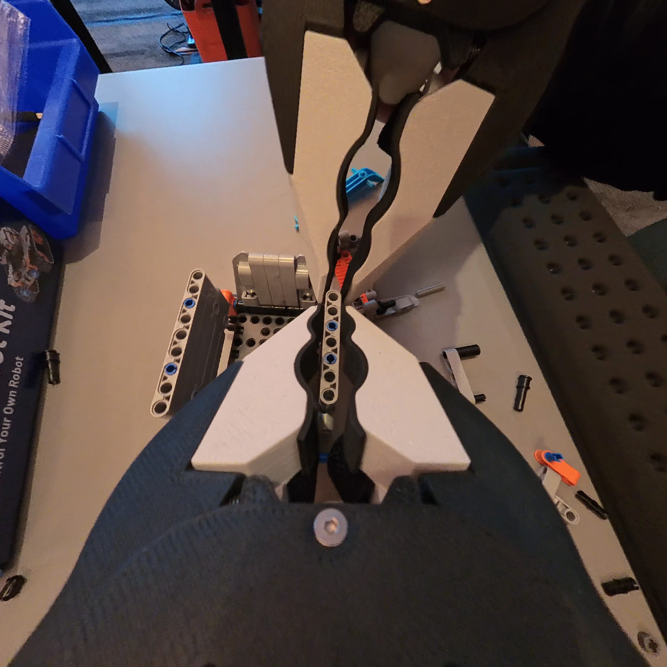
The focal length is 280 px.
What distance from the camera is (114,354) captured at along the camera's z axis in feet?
0.663

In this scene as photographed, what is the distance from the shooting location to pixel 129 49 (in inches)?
66.68

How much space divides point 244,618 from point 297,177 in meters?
0.124

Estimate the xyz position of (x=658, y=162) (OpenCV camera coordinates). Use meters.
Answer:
(0.252, -0.133, 0.217)

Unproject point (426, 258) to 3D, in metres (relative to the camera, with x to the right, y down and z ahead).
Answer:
(0.076, -0.061, 0.231)

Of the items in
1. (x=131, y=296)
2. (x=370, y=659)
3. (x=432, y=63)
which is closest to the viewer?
(x=370, y=659)

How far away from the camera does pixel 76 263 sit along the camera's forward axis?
0.762 ft

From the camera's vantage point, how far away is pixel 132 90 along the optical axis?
12.73 inches

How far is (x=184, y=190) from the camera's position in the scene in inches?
10.33

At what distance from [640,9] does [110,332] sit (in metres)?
0.387

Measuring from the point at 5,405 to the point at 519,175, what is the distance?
40.1cm

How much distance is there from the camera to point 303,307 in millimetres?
176

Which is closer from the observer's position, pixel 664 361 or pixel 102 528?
pixel 102 528

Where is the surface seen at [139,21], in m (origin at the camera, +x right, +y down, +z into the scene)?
(-1.252, -2.012, 1.806)

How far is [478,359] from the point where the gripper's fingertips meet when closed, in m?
0.118

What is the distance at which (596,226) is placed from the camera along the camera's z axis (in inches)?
8.53

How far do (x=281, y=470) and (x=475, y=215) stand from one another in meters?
0.260

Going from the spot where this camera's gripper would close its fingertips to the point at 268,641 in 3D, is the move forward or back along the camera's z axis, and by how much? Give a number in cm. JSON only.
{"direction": "back", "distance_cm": 11.4}

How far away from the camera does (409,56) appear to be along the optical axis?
10.0 cm

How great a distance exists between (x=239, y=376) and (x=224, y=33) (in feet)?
5.322

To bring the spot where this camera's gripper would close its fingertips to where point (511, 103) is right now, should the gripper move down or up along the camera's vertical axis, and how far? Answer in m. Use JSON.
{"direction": "up", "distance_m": 0.060}

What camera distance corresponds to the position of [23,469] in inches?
6.65

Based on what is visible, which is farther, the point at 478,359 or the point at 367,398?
the point at 478,359

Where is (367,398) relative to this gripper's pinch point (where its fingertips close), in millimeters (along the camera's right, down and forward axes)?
(9, 34, -72)

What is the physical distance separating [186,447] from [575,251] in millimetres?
272

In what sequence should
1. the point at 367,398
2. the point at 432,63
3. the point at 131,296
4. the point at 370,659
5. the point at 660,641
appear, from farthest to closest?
the point at 131,296 > the point at 660,641 > the point at 432,63 > the point at 367,398 > the point at 370,659

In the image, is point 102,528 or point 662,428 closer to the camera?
point 102,528
